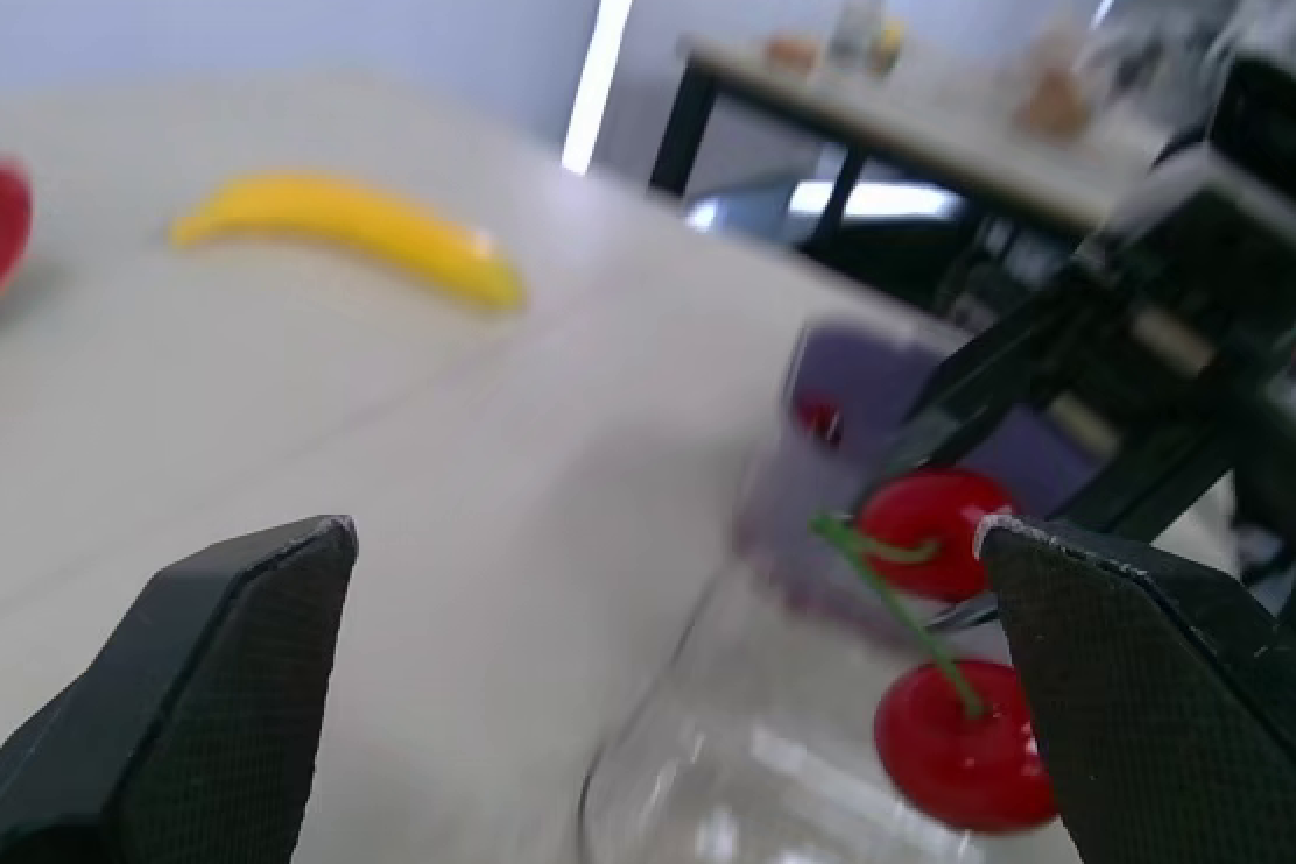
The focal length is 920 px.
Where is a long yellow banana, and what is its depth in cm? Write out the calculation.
Location: (455, 257)
Endpoints: (209, 201), (510, 263)
Span in pixels = √((510 - 209)² + (263 - 201)²) = 307 px
Actual span ≈ 16.5 cm
Distance = focal length × actual span / span in pixels = 920 × 16.5 / 307 = 49.4 cm
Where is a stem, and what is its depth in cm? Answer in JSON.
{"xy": [823, 525], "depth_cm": 17.0}
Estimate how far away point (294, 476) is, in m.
0.36
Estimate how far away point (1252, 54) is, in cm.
17.6
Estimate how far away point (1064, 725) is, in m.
0.09
